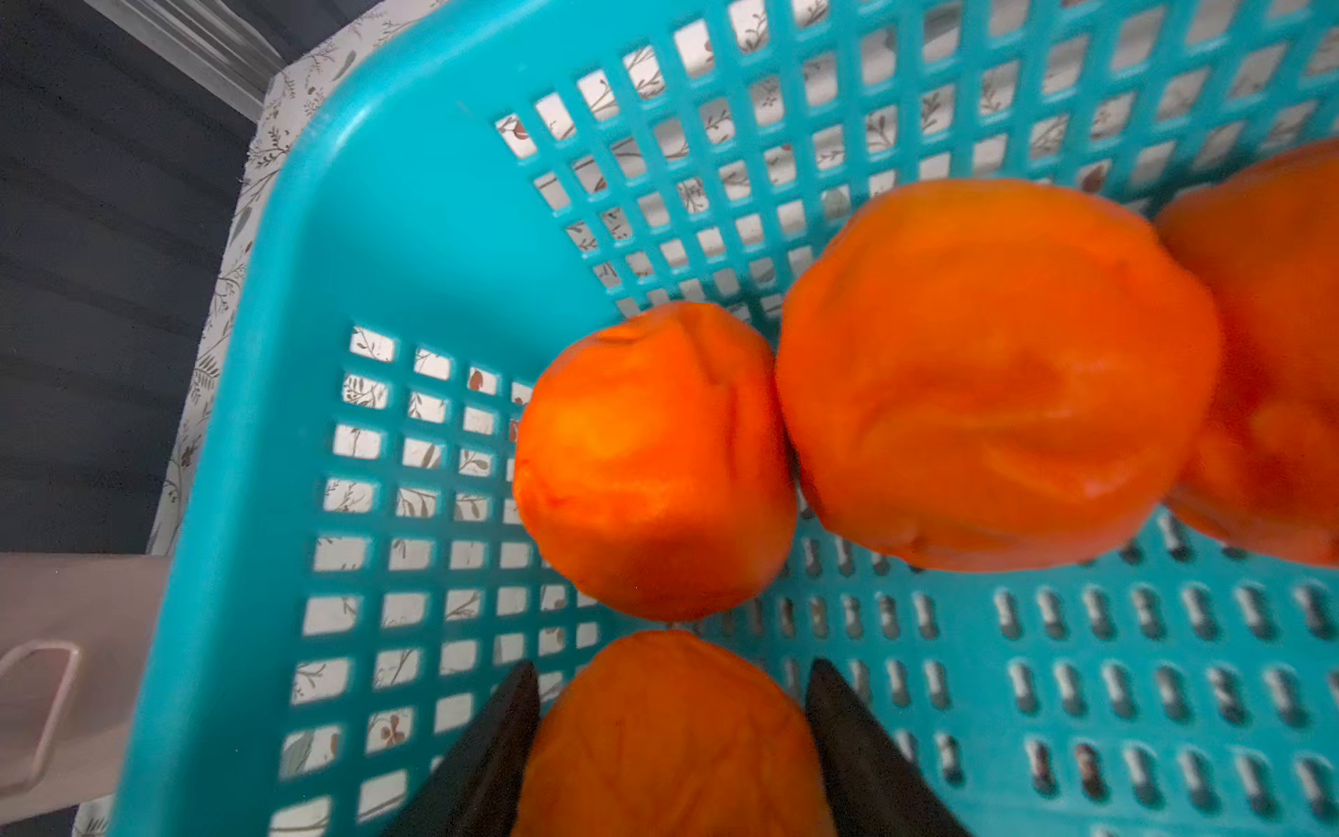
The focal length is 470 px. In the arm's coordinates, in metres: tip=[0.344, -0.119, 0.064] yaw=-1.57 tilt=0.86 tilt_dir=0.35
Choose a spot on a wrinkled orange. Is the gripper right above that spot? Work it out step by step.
Wrinkled orange: pixel (671, 755)
Where the gripper would land: (670, 683)
Gap right in the picture ≈ 0.010 m
Gap up in the picture ≈ -0.004 m
Picture right, in the arm's axes = (cos(yaw), sin(yaw)) = (cos(-1.57), sin(-1.57)) = (0.001, -1.000)
Picture up, in the arm's axes = (-sin(yaw), cos(yaw)) = (1.000, 0.001)
Move = gap right * picture right + gap up * picture up = 0.010 * (0.001, -1.000) + (-0.004) * (1.000, 0.001) = (-0.004, -0.010) m
Goal = tip + move = (0.344, -0.119) + (-0.004, -0.010) = (0.340, -0.129) m
Length of the move = sqrt((-0.004)^2 + (-0.010)^2) = 0.011 m
Lined up (within 0.02 m)? 0.011 < 0.02, so yes
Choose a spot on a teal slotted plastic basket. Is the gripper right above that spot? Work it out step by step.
Teal slotted plastic basket: pixel (238, 434)
Where the gripper would land: (670, 683)
Gap right in the picture ≈ -0.059 m
Gap up in the picture ≈ 0.041 m
Picture right, in the arm's axes = (cos(yaw), sin(yaw)) = (cos(-1.57), sin(-1.57)) = (0.001, -1.000)
Picture up, in the arm's axes = (-sin(yaw), cos(yaw)) = (1.000, 0.001)
Move = gap right * picture right + gap up * picture up = -0.059 * (0.001, -1.000) + 0.041 * (1.000, 0.001) = (0.041, 0.059) m
Goal = tip + move = (0.344, -0.119) + (0.041, 0.059) = (0.385, -0.060) m
Length of the move = sqrt(0.041^2 + 0.059^2) = 0.072 m
Lined up (within 0.02 m)? 0.072 >= 0.02, so no
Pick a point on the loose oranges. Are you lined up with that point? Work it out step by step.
Loose oranges: pixel (999, 378)
Where the gripper would land: (670, 683)
Gap right in the picture ≈ 0.060 m
Gap up in the picture ≈ 0.044 m
Picture right, in the arm's axes = (cos(yaw), sin(yaw)) = (cos(-1.57), sin(-1.57)) = (0.001, -1.000)
Picture up, in the arm's axes = (-sin(yaw), cos(yaw)) = (1.000, 0.001)
Move = gap right * picture right + gap up * picture up = 0.060 * (0.001, -1.000) + 0.044 * (1.000, 0.001) = (0.044, -0.060) m
Goal = tip + move = (0.344, -0.119) + (0.044, -0.060) = (0.388, -0.179) m
Length of the move = sqrt(0.044^2 + (-0.060)^2) = 0.074 m
Lined up (within 0.02 m)? 0.074 >= 0.02, so no
